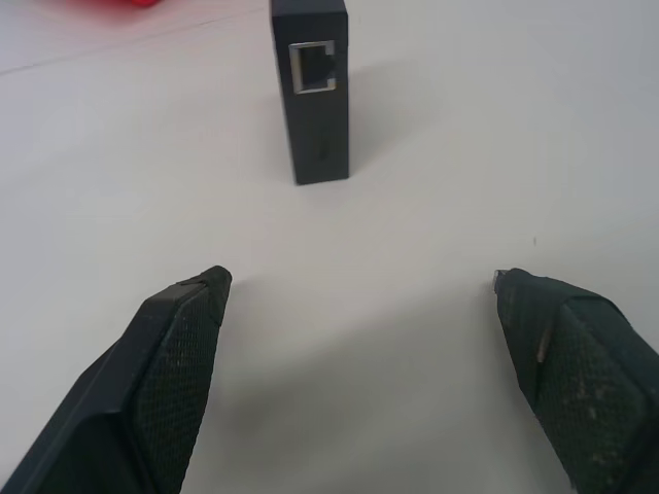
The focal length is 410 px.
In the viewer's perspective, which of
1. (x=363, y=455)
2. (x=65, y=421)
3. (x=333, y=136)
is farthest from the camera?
(x=333, y=136)

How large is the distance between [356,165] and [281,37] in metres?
0.049

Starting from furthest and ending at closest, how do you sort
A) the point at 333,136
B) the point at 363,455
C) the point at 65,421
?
the point at 333,136
the point at 363,455
the point at 65,421

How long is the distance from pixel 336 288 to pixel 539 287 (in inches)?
1.95

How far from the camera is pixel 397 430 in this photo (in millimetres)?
88

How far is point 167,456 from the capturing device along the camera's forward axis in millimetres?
65

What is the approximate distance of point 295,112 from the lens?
11.5cm

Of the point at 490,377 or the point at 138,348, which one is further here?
the point at 490,377

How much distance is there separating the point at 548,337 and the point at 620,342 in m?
0.013

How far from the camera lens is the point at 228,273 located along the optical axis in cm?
10.5

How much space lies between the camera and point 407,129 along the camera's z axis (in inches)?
5.69

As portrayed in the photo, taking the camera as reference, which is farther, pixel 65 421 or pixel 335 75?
pixel 335 75

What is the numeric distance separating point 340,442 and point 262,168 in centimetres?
9.2

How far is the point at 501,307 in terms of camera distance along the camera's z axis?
95 millimetres

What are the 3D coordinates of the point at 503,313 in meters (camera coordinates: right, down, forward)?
(0.041, 0.015, 0.095)

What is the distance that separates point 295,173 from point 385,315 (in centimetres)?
5.5

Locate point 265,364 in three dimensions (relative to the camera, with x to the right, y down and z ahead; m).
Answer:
(-0.015, 0.028, 0.096)

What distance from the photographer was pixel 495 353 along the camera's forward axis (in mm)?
97

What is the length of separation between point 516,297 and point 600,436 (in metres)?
0.031

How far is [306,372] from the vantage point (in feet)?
0.314

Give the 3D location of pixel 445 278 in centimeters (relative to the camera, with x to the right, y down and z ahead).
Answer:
(3.1, 0.8, 10.8)

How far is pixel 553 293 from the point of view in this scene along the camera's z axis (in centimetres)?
7.4
